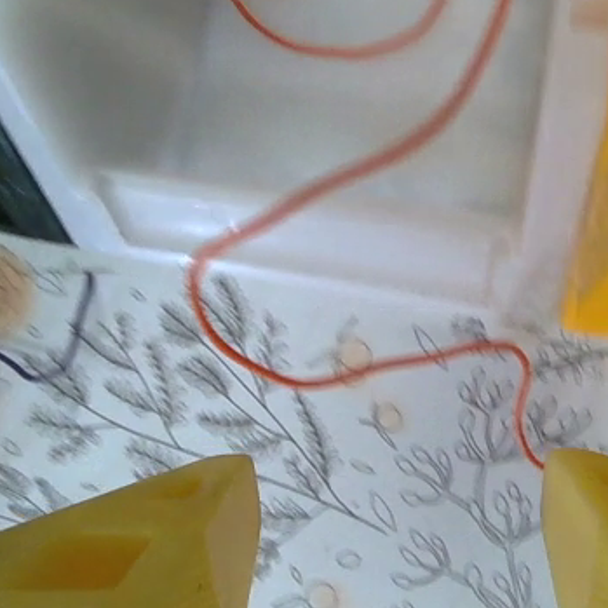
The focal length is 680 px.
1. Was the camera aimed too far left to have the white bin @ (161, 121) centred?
No.
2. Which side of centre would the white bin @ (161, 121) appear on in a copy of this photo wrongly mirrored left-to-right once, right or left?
Right.
